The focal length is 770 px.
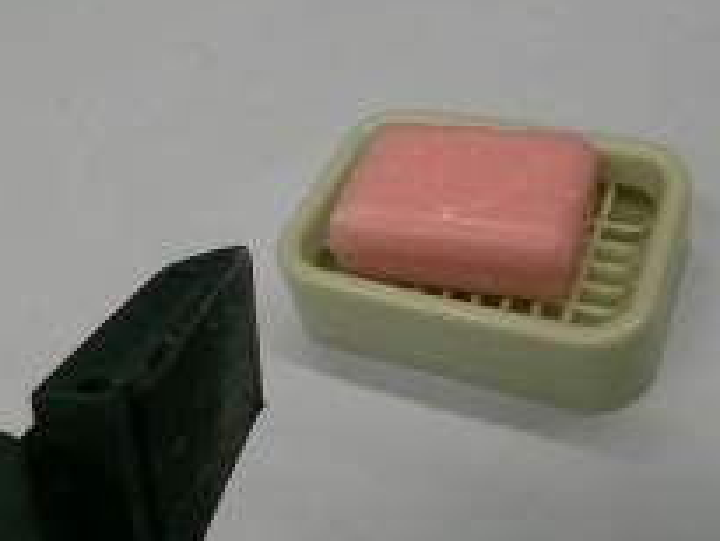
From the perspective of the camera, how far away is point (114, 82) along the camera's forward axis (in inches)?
15.81

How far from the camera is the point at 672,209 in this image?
0.726 feet

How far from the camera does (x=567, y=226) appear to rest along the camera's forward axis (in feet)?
0.701

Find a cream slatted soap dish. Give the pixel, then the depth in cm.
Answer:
(644, 349), 20.6 cm

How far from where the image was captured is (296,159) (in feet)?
1.079

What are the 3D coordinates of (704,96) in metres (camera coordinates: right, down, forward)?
(0.140, -0.071, 0.295)

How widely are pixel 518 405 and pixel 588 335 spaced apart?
0.126ft

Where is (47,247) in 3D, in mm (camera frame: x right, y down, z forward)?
(-126, -9, 330)

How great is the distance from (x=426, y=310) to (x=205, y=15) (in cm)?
27.3

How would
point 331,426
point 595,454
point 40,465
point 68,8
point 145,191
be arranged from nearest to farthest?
point 40,465 → point 595,454 → point 331,426 → point 145,191 → point 68,8

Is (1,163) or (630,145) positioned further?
(1,163)

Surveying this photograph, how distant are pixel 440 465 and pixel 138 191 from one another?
0.623 ft

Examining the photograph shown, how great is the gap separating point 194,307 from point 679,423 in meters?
0.170

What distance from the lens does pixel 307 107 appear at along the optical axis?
35.2 centimetres

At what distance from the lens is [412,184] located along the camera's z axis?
23.5cm

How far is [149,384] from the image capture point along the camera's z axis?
7.5 centimetres

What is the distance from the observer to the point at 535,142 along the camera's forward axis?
235 mm

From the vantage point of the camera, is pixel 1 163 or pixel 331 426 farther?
pixel 1 163
